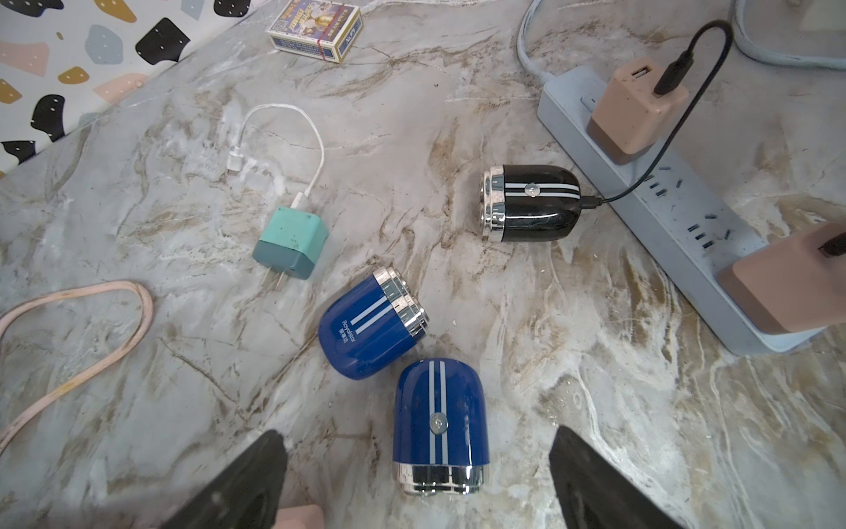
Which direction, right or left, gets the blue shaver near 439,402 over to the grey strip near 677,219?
Right.
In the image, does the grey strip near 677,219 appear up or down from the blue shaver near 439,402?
Up.
